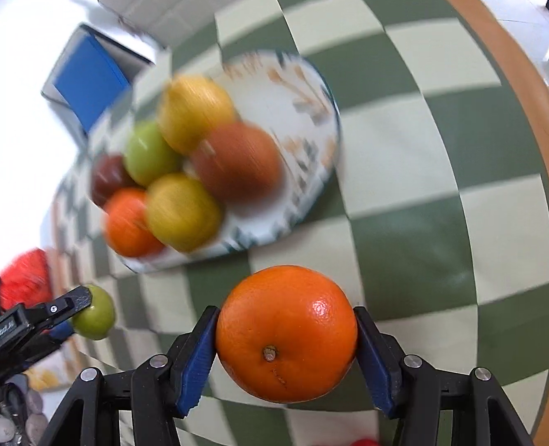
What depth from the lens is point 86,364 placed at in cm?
39.9

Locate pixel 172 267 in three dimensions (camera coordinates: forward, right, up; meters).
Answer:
(0.243, -0.105, -0.044)

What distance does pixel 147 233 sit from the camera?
19.4cm

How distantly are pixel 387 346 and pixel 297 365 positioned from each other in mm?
33

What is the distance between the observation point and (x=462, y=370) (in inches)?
4.75

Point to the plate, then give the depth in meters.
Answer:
[311,89], 0.160 meters

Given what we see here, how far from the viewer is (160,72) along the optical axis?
0.924 ft

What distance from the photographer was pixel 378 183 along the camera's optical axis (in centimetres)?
15.9

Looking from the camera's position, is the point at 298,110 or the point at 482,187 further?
the point at 298,110

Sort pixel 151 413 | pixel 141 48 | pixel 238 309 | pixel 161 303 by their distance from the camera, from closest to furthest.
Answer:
1. pixel 151 413
2. pixel 238 309
3. pixel 161 303
4. pixel 141 48

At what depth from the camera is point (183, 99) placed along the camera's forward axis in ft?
0.50

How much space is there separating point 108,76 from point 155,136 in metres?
0.81

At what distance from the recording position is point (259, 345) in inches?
3.22

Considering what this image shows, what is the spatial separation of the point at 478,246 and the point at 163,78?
381mm

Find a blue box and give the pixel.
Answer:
(89, 77)

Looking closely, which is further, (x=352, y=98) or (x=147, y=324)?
(x=147, y=324)

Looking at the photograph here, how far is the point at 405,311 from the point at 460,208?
0.08 meters

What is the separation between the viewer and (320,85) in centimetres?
15.3

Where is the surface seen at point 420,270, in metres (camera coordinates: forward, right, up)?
(0.144, 0.095, -0.029)
